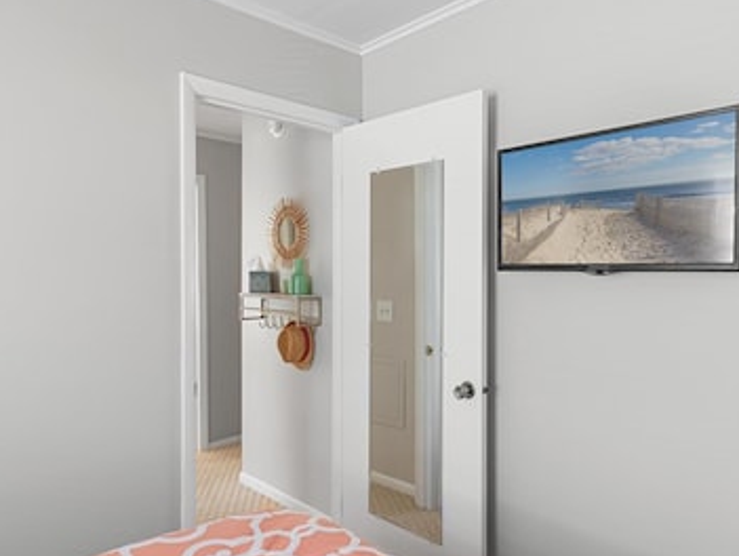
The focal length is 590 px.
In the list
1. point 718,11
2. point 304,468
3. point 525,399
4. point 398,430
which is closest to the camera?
point 718,11

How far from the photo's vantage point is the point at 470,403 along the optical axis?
2.37m

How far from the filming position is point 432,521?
8.43 feet

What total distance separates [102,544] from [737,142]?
8.01 feet

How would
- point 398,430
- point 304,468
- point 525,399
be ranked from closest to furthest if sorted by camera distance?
1. point 525,399
2. point 398,430
3. point 304,468

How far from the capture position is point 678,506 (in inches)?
74.7

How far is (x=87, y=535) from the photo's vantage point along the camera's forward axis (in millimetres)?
2064

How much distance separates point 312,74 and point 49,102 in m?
1.22

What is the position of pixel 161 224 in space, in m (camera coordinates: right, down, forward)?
(-0.80, -0.21, 2.22)

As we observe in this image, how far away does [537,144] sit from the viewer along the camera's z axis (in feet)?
7.03

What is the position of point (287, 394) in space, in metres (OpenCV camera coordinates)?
(-0.51, 0.72, 3.65)

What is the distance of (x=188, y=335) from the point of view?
2.29 metres

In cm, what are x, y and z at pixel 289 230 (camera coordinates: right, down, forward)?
(-48, -29, 351)

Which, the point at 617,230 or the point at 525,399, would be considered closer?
the point at 617,230

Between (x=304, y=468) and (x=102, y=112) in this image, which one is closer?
(x=102, y=112)

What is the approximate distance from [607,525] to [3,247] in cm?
222

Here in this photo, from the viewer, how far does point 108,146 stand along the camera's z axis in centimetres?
208

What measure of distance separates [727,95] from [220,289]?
3869 mm

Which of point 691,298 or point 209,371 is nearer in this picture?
point 691,298

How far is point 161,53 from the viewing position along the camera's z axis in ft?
7.27

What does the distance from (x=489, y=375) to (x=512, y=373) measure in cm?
10

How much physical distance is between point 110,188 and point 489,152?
4.82 ft

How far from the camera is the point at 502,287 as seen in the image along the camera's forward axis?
2.36 metres
